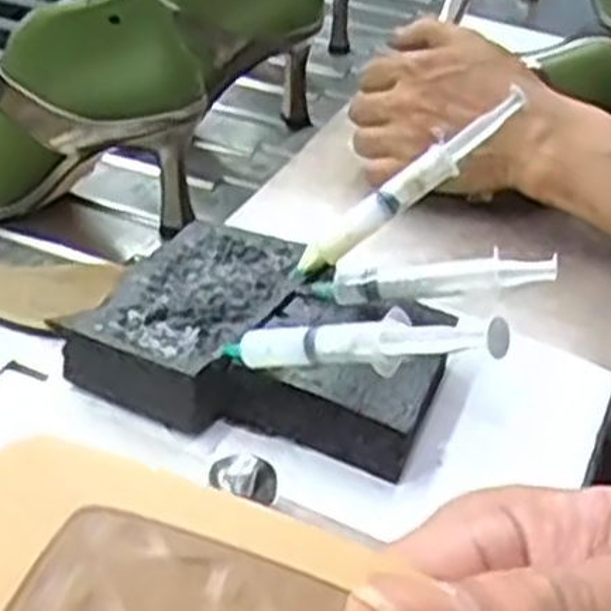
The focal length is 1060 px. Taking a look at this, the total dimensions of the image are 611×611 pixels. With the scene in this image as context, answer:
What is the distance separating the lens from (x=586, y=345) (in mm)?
560

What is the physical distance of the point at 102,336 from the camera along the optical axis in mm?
485

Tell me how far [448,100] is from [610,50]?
128 millimetres

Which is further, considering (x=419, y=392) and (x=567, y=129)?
(x=567, y=129)

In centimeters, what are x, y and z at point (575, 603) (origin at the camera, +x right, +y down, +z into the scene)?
(3.9, 4.3, 15.1)

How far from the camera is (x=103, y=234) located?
0.770 m

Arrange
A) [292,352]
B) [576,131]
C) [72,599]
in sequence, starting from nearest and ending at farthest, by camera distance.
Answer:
[72,599] → [292,352] → [576,131]

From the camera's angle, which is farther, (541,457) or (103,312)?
(541,457)

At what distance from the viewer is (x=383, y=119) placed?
65.5cm

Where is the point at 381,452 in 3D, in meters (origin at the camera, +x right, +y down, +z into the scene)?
(0.033, 0.064, 0.459)

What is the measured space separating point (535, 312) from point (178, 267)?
196mm

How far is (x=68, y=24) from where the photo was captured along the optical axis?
26.25 inches

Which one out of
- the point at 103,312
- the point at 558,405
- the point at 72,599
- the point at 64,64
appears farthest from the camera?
the point at 64,64

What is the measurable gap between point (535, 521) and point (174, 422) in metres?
0.309

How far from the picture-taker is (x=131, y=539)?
0.143 meters

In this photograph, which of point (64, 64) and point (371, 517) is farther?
point (64, 64)

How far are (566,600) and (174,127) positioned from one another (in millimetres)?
577

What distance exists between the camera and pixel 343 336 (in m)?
0.430

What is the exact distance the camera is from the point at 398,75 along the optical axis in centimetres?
64.4

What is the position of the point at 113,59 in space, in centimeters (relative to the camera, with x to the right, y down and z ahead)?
(-11.9, -15.3, 67.2)

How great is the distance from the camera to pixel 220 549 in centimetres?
15.2

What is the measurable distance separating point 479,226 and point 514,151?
2.27 inches

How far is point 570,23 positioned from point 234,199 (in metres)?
0.496
